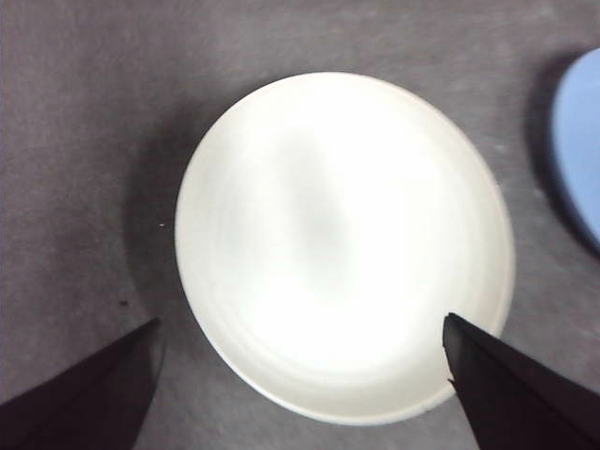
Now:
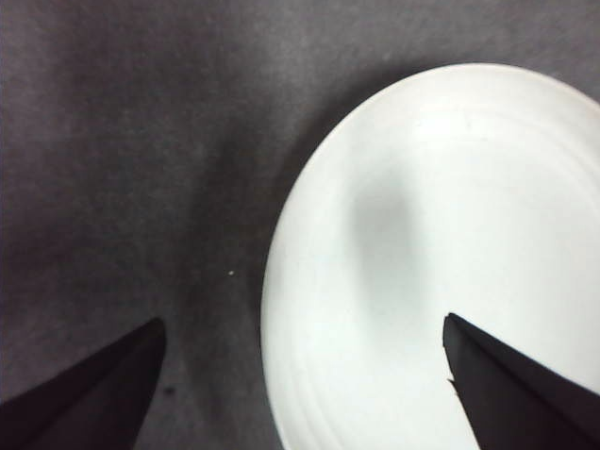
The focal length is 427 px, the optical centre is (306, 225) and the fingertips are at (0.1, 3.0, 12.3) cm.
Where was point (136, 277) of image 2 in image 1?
[95, 229]
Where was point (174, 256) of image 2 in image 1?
[120, 215]
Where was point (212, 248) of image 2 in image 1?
[147, 209]
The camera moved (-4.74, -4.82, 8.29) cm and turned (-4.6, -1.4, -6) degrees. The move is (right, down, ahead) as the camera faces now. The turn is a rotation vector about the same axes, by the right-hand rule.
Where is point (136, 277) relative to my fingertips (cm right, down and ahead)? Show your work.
Match in image 1: (95, 229)
Lens distortion: small
With the camera's turn undone = (95, 229) rotated by (4.6, 1.4, 6) degrees = (109, 173)
Disparity in y = 173 - 277 = -104 px
Pixels from centre = 173 - 225 = -52 px
Depth = (focal length * move down - pixels from centre * move ahead) / disparity = (427 * (-4.82) - (-52) * 8.29) / (-104) = (-2058.14 - (-431.08)) / (-104) = -1627.06 / (-104) = 15.6 cm
Right of the camera = (x - centre x) * depth / focal length = (136 - 306) * 15.6 / 427 = -6.2 cm
Down from the camera = (y - centre y) * depth / focal length = (277 - 225) * 15.6 / 427 = 1.9 cm
From the fingertips = (right, down, depth) - fingertips = (-6.2, 1.9, 15.6) - (0.1, 3.0, 12.3) = (-6.3, -1.1, 3.3) cm
If I closed now, would that point be between the fingertips? no
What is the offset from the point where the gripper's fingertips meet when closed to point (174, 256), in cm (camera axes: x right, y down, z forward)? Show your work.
Match in image 1: (120, 215)
Lens distortion: small
With the camera's turn undone = (120, 215) rotated by (4.6, 1.4, 6) degrees = (135, 162)
Disparity in y = 162 - 256 = -94 px
Pixels from centre = 162 - 225 = -63 px
Depth = (focal length * move down - pixels from centre * move ahead) / disparity = (427 * (-4.82) - (-63) * 8.29) / (-94) = (-2058.14 - (-522.27)) / (-94) = -1535.87 / (-94) = 16.3 cm
Right of the camera = (x - centre x) * depth / focal length = (174 - 306) * 16.3 / 427 = -5.0 cm
Down from the camera = (y - centre y) * depth / focal length = (256 - 225) * 16.3 / 427 = 1.2 cm
From the fingertips = (right, down, depth) - fingertips = (-5.0, 1.2, 16.3) - (0.1, 3.0, 12.3) = (-5.1, -1.8, 4.0) cm
If I closed now, would that point be between the fingertips? no
